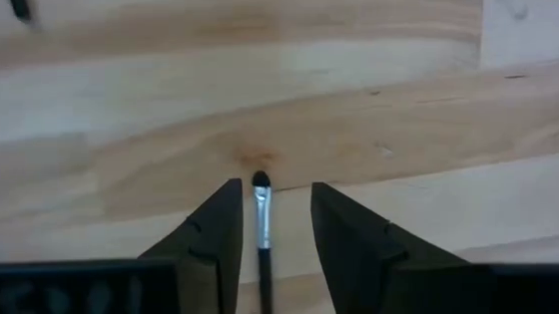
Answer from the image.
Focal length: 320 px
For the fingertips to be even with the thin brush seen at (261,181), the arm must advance 1.1 in.
